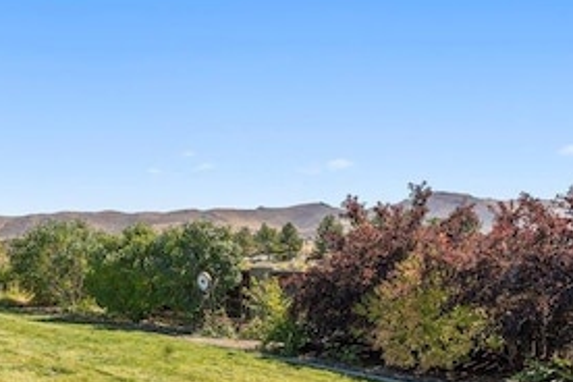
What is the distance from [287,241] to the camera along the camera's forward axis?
1156 inches

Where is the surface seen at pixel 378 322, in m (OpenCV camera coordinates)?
(1.21, 1.81, 8.58)

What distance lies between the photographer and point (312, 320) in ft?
31.1

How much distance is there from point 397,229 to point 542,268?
227cm

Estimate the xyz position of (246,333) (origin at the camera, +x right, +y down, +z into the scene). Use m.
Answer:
(-0.73, 2.52, 10.78)

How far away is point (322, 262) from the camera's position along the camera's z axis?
9.77 meters

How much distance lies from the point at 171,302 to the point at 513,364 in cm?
654

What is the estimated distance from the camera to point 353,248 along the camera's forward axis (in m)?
9.40

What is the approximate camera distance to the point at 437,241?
28.6 ft

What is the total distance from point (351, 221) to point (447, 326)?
247cm

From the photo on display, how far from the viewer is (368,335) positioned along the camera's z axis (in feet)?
29.7

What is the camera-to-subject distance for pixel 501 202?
885 cm

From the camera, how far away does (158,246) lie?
486 inches

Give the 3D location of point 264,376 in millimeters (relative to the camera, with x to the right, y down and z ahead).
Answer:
(-268, 2214, 7233)

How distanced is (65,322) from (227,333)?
331 centimetres

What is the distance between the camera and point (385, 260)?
30.0ft
